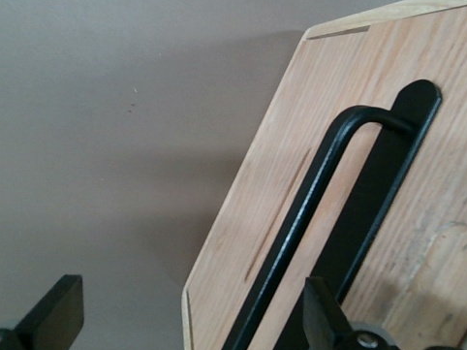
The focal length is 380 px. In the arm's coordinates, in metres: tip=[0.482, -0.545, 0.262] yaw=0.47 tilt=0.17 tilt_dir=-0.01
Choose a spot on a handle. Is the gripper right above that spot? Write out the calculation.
Handle: at (318, 190)
Going straight down, the gripper lands at: (170, 134)
Error right in the picture ~ 0.057 m
Error up in the picture ~ 0.029 m, ignoring height (the point only appears below the landing spot because of the viewpoint)
Picture right, in the arm's axes = (cos(yaw), sin(yaw)) = (cos(0.47), sin(0.47)) = (0.892, 0.453)
Picture up, in the arm's axes = (-sin(yaw), cos(yaw)) = (-0.453, 0.892)
Move = error right * picture right + error up * picture up = 0.057 * (0.892, 0.453) + 0.029 * (-0.453, 0.892) = (0.038, 0.052) m
Target = tip + move = (0.482, -0.545) + (0.038, 0.052) = (0.520, -0.493) m
Distance to move = sqrt(0.038**2 + 0.052**2) = 0.064 m
Lined up (within 0.02 m)? 0.064 >= 0.02, so no
